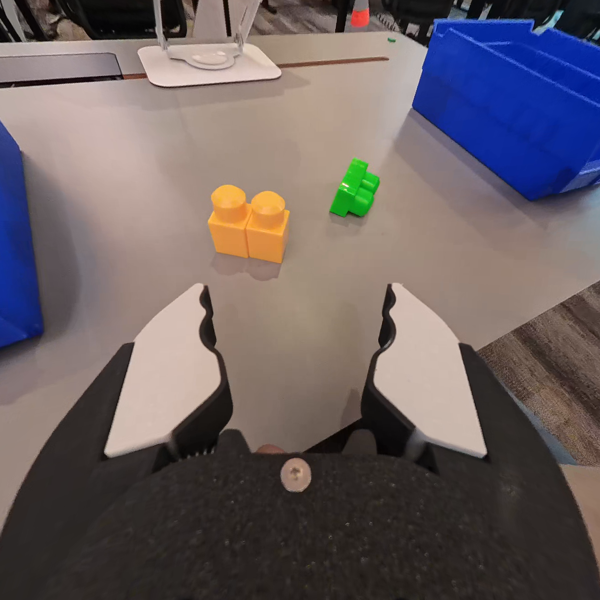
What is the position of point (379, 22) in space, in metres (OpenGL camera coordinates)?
(0.987, 3.428, -3.111)

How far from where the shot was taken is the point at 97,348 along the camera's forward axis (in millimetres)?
185

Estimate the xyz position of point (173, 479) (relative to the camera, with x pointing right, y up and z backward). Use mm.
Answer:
(-24, -34, -48)

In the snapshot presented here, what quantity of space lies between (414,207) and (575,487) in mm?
290

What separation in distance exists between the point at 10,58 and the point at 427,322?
711 millimetres

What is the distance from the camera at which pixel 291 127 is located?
0.371 m

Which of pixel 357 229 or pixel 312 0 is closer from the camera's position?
pixel 357 229

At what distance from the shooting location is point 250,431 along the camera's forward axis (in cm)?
16.7

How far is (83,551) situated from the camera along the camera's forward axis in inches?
1.58

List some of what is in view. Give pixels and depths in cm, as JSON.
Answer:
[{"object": "grey table", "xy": [129, 168], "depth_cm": 29.2}, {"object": "green block", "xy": [353, 189], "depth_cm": 25.9}]

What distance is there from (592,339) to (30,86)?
1893mm

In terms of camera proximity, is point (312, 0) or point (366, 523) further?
point (312, 0)

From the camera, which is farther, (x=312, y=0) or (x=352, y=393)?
(x=312, y=0)

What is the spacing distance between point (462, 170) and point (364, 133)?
0.495 feet

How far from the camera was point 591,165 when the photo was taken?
11.10 inches

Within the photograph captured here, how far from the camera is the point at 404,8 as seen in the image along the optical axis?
6.630ft

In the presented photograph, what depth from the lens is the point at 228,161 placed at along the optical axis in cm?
31.6

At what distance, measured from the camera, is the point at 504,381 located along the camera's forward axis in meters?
0.962
